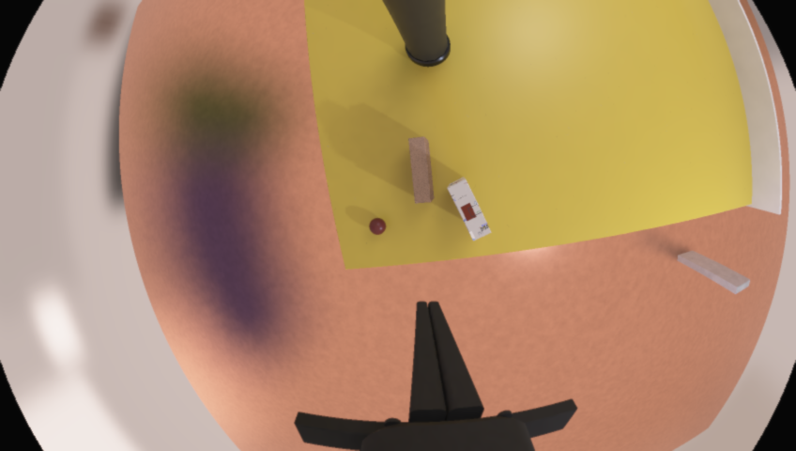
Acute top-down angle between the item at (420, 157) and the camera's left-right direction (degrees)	84 degrees
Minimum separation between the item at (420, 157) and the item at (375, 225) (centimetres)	8 centimetres
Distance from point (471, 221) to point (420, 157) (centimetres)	14 centimetres
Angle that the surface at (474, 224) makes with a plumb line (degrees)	90 degrees
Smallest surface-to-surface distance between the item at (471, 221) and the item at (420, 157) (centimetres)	3 centimetres
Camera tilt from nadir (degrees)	18 degrees
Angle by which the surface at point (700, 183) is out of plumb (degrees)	90 degrees
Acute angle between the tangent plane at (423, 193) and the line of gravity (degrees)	90 degrees
